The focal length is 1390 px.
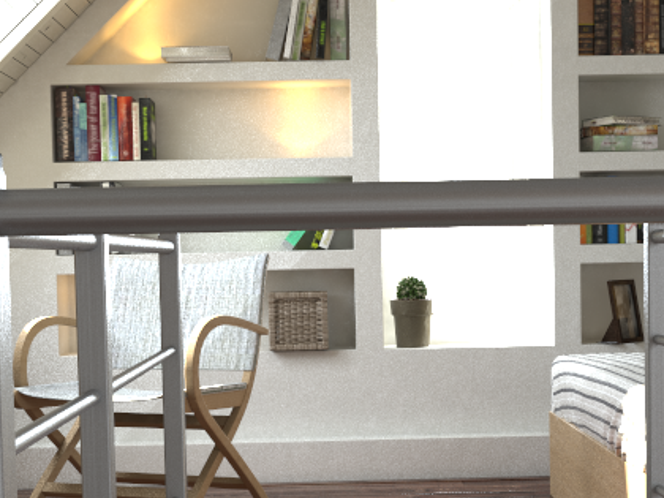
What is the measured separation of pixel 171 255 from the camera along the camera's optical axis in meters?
2.28

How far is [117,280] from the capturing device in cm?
405

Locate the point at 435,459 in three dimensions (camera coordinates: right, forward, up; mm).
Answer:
(359, 4775, -729)

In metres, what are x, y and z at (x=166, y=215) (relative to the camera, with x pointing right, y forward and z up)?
(-0.08, 0.68, 0.02)

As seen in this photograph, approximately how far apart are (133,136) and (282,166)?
0.53m

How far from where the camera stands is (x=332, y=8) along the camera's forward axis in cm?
489

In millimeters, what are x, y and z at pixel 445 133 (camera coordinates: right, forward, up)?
(423, 5223, 428)

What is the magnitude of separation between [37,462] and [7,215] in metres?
4.24

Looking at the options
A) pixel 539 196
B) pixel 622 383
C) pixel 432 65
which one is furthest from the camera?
pixel 432 65

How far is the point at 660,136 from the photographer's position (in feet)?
16.6

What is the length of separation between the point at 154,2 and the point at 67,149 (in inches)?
25.0

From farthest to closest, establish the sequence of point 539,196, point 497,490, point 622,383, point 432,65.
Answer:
point 432,65 → point 497,490 → point 622,383 → point 539,196

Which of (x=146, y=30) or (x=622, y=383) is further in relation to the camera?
(x=146, y=30)

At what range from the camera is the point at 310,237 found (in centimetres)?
506

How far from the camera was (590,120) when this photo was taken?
4919 mm

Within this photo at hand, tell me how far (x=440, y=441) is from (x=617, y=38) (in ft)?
5.04

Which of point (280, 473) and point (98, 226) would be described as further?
point (280, 473)

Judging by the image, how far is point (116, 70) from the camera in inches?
191

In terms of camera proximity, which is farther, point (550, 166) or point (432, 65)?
point (432, 65)

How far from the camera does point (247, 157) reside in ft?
16.6

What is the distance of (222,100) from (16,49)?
2.89 ft

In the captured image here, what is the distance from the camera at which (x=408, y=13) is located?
5.17 metres

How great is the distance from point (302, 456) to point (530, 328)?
0.97m
